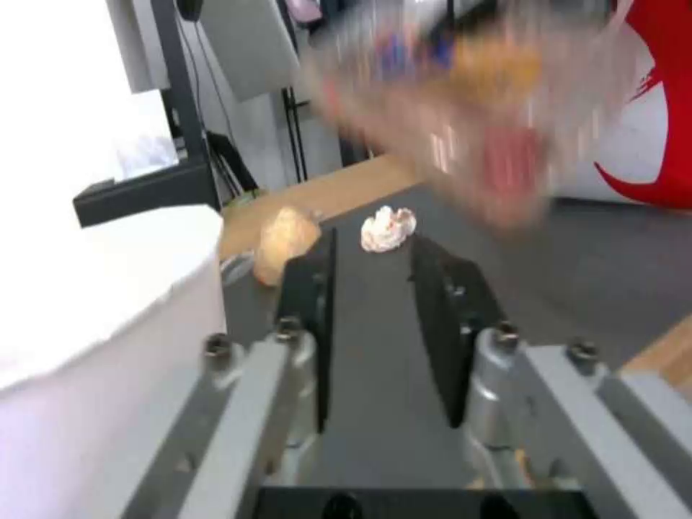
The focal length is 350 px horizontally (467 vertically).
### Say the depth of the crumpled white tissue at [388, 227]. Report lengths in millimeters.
401

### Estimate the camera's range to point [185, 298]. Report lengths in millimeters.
202

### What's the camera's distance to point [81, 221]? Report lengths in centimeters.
53

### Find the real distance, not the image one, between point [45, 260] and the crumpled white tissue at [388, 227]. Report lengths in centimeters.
33

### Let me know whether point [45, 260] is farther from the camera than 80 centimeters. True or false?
False

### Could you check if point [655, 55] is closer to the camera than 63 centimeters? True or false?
True

